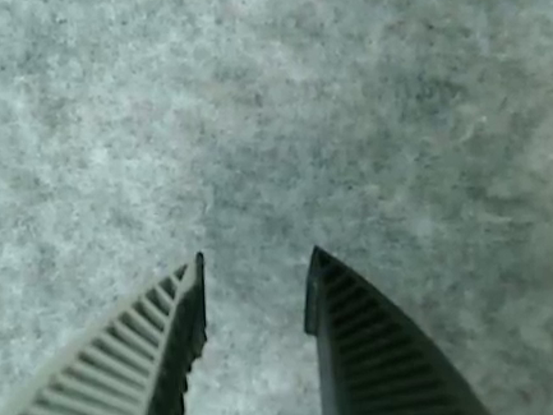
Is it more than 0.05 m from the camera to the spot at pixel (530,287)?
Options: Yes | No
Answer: Yes
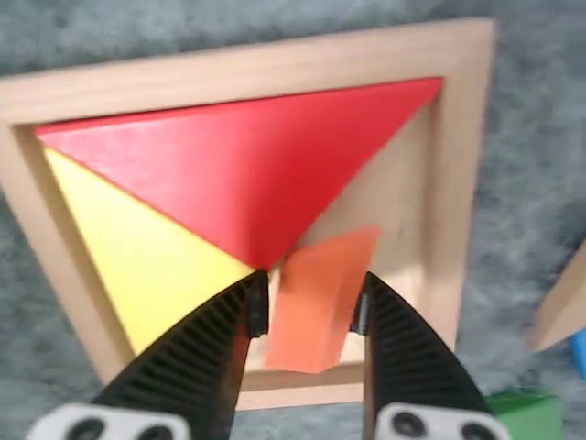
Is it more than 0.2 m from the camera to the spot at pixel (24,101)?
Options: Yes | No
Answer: No
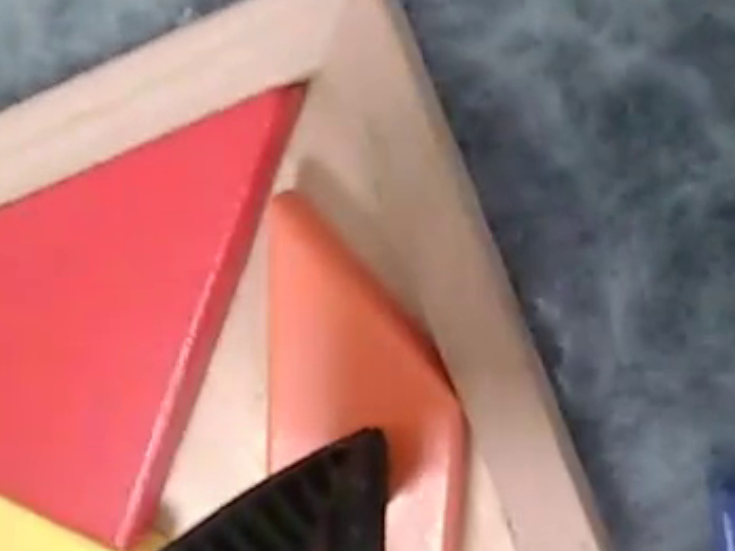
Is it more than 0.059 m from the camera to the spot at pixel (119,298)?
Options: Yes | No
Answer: Yes
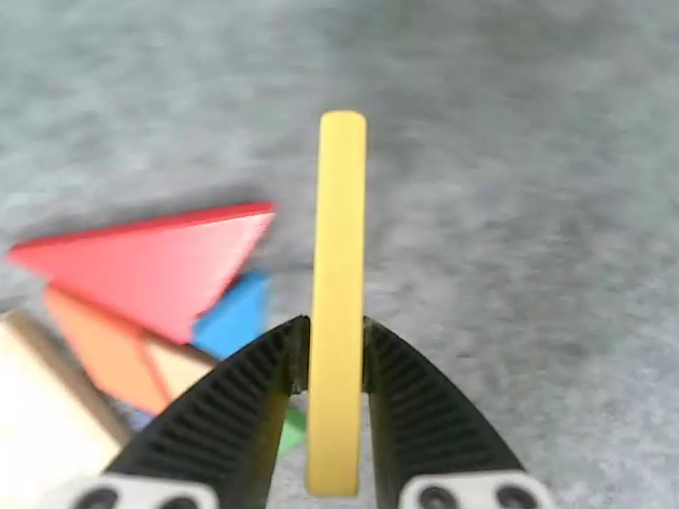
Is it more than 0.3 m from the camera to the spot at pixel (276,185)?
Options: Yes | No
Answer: No
